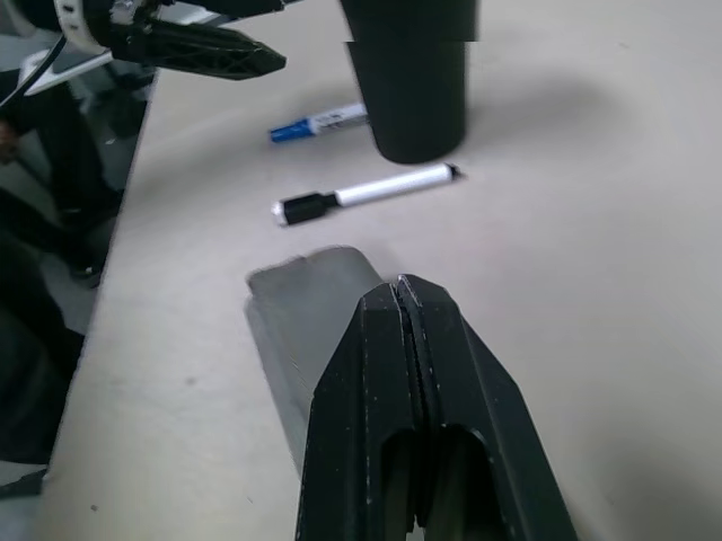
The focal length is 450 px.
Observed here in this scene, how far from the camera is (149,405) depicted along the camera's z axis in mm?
217

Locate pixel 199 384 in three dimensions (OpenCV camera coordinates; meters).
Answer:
(-0.077, 0.056, 0.218)

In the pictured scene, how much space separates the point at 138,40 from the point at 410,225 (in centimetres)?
18.2

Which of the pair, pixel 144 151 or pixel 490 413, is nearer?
pixel 490 413

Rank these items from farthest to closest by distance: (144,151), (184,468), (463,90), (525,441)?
(144,151) → (463,90) → (184,468) → (525,441)

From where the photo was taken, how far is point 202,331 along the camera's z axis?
0.790ft

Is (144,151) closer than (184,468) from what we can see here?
No

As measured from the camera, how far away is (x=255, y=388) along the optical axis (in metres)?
0.209

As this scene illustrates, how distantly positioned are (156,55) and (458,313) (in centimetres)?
25.2

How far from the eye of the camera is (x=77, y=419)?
22.1cm

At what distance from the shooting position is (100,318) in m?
0.266

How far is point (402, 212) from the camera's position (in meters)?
0.265

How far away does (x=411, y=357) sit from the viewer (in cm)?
7.0

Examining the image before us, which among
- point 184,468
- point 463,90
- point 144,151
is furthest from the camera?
point 144,151

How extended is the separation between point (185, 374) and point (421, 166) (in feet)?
0.612

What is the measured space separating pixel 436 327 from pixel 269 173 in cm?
27.5

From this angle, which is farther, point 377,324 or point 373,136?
point 373,136

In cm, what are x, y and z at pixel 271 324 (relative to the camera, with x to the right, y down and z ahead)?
(-3.5, 2.2, 18.6)

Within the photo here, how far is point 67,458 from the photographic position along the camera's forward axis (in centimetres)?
20.7

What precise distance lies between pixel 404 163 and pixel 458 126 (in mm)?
41

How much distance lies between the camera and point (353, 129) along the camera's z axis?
13.17 inches

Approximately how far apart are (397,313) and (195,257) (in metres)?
0.234

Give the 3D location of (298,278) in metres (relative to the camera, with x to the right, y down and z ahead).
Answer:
(-0.026, 0.004, 0.203)
